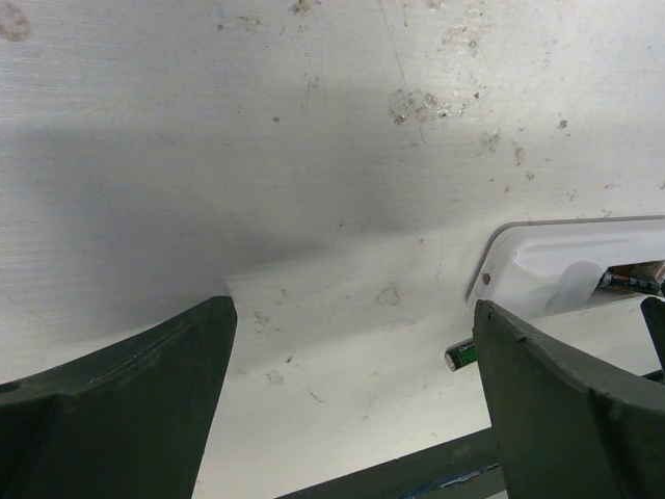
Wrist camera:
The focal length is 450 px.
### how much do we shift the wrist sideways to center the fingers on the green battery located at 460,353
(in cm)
right: 5.2

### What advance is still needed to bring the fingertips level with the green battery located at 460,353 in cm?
2.6

